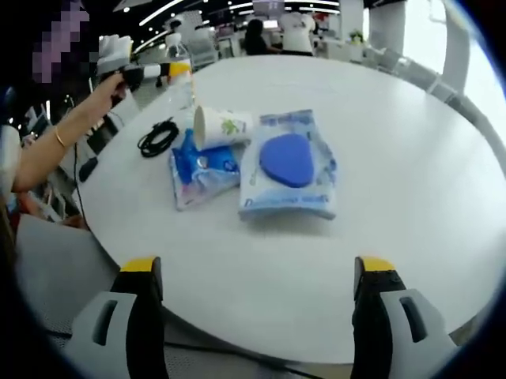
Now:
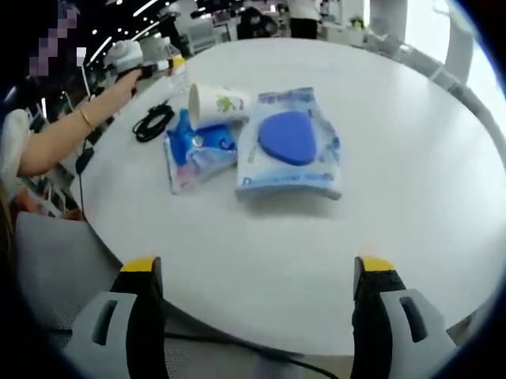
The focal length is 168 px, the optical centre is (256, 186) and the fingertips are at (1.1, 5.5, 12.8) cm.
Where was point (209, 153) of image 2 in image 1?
[214, 174]
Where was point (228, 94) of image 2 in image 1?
[232, 117]
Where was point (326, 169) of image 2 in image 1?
[323, 191]
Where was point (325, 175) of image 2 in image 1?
[321, 197]
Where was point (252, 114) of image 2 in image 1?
[254, 137]
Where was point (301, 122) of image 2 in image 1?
[300, 145]
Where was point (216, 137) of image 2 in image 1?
[220, 158]
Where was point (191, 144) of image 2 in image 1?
[196, 164]
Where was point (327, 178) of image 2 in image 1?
[323, 200]
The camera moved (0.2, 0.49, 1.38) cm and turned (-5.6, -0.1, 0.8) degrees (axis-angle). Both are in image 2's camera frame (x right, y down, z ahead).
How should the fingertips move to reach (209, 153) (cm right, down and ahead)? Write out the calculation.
Same point in image 1: (214, 174)
Lens distortion: small
With the camera's turn undone = (214, 174) rotated by (5.6, 0.1, -0.8) degrees = (214, 158)
Parallax in x = 214 - 209 = 5 px, too small to triangulate
Depth by eye ~ 18.9 cm
Right of the camera ~ -5.4 cm
Down from the camera ~ -3.9 cm
From the fingertips = (right, down, depth) - fingertips = (-5.4, -3.9, 18.9) - (1.1, 5.5, 12.8) = (-6.5, -9.4, 6.1) cm
Between the fingers? no
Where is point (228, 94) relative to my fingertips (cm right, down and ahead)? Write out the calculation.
Same point in image 1: (232, 117)
Lens distortion: too large to triangulate
Depth by eye ~ 20.6 cm
Right of the camera ~ -3.8 cm
Down from the camera ~ -12.9 cm
From the fingertips = (right, down, depth) - fingertips = (-3.8, -12.9, 20.6) - (1.1, 5.5, 12.8) = (-4.9, -18.4, 7.8) cm
Between the fingers? no
